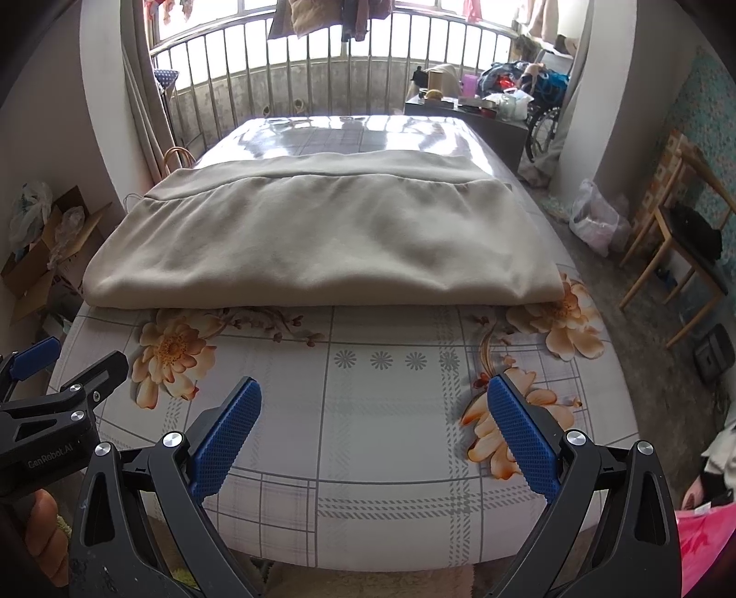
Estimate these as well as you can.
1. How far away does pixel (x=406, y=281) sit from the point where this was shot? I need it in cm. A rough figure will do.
21 centimeters
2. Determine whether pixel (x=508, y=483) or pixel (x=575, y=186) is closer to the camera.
pixel (x=508, y=483)
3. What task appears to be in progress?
Folding a garment or cloth
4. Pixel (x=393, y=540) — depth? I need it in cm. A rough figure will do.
12 centimeters
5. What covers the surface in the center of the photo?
A floral, plaid-patterned tablecloth
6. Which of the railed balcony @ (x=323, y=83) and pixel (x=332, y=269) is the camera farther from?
the railed balcony @ (x=323, y=83)
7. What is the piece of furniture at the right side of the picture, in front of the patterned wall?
It is a wooden chair with a dark item resting on its seat.
